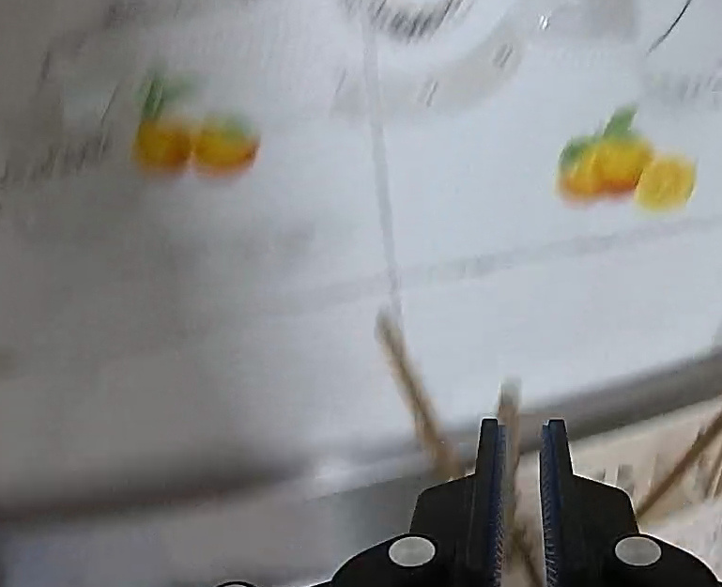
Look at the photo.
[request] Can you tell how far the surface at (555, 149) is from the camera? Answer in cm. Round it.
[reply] 30 cm
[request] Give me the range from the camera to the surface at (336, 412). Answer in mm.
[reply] 358 mm
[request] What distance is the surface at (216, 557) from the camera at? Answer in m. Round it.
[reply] 0.36 m
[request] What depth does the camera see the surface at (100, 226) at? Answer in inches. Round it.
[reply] 11 in
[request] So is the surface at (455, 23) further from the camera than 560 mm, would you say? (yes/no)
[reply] No
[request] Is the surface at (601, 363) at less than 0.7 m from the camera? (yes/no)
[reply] Yes
